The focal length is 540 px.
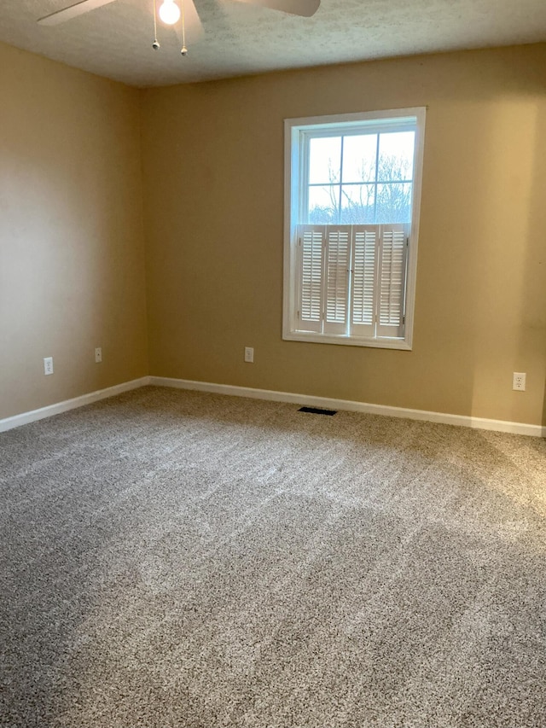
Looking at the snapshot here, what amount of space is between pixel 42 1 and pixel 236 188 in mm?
1798

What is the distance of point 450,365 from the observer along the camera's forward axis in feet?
12.2

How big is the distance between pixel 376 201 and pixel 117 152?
2.10 metres

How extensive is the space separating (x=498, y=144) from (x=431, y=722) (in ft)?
10.5

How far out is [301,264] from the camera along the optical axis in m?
4.09

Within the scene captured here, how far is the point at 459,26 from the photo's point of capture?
117 inches

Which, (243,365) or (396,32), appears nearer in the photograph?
(396,32)

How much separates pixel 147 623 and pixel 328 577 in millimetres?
666

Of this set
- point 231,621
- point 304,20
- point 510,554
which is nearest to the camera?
point 231,621

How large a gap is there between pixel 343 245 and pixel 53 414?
7.99 ft

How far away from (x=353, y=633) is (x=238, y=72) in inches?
146

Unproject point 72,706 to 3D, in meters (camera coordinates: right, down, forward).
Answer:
(-0.53, 0.90, 1.42)

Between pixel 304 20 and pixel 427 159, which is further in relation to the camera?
pixel 427 159

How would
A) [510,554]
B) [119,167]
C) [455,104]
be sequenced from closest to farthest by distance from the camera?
[510,554] < [455,104] < [119,167]

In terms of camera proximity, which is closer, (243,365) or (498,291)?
(498,291)

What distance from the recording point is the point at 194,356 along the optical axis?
4.62 m

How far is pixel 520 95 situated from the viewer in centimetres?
328

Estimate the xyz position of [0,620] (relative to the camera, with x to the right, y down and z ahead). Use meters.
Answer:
(-0.88, 0.83, 1.74)

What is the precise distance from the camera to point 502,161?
11.1 feet

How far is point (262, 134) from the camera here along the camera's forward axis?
4027 mm

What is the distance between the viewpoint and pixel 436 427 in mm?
3717

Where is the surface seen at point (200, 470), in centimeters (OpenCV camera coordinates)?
(-40, 58, 295)

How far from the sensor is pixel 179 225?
4469 mm
